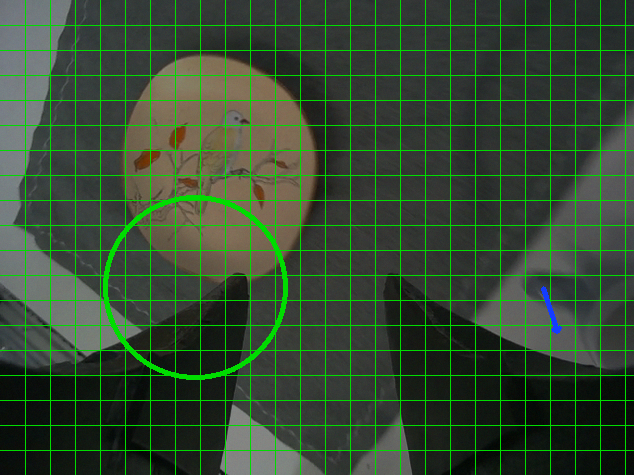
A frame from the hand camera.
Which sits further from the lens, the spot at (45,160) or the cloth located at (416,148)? the spot at (45,160)
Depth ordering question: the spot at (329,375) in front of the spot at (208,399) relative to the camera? No.
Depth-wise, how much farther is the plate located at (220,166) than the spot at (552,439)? Approximately 0.307 m.
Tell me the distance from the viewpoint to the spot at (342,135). Depth: 0.321 m.
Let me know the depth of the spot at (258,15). It's roughly 0.327 m from the lens.
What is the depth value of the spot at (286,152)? Somewhere near 0.327 m.
